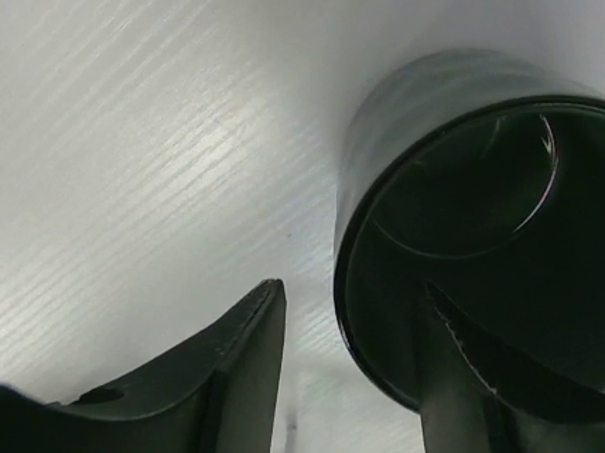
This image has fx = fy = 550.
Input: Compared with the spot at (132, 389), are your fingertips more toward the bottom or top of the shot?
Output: top
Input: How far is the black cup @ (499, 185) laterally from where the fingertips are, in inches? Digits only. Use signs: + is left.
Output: -2.2
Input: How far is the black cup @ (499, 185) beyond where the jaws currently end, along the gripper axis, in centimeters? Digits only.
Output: 6.1
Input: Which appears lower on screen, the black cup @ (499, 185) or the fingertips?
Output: the fingertips
